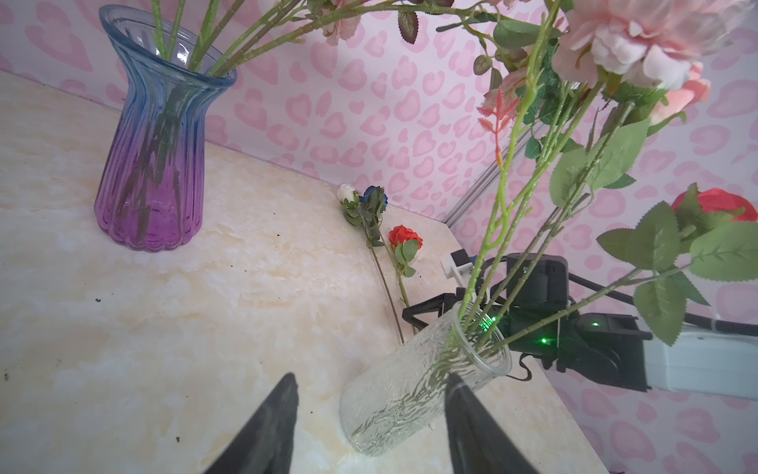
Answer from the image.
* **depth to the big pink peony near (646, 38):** 13.3 centimetres
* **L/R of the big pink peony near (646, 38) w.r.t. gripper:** right
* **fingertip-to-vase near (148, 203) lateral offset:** left by 24.0 centimetres
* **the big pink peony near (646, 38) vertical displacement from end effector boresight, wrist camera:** up by 11.1 centimetres
